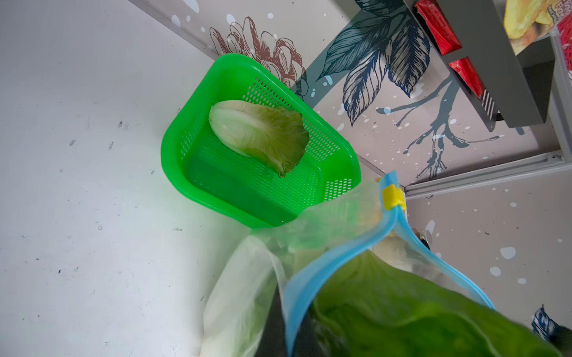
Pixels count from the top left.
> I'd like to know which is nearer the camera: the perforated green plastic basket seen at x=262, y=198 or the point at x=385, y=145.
It's the perforated green plastic basket seen at x=262, y=198.
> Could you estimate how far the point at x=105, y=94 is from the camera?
Roughly 30.7 cm from the viewpoint.
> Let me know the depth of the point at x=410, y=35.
40.1 cm from the camera.
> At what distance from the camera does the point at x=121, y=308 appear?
Depth: 25.7 cm.
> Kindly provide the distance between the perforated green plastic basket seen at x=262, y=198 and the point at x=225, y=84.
21.7 cm or so.
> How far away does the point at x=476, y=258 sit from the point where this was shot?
Maybe 62.1 cm.
